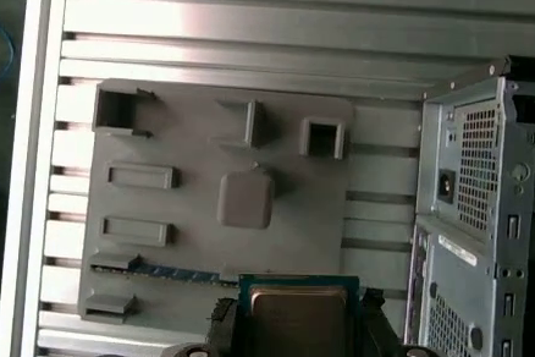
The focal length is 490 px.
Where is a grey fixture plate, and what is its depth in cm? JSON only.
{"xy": [222, 196], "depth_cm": 26.9}
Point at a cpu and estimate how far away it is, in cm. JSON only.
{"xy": [297, 331], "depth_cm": 14.8}
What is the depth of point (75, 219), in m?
0.425
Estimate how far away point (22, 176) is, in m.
0.426
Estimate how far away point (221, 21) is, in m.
0.419
